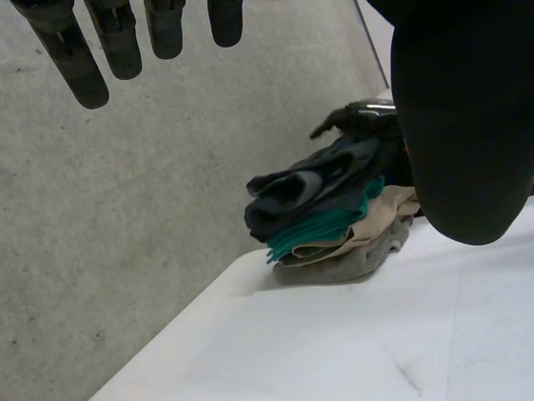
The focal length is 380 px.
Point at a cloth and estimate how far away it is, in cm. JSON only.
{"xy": [359, 264], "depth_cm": 57.6}
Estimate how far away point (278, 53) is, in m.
1.453
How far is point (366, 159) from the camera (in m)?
0.570
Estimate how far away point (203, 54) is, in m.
1.092
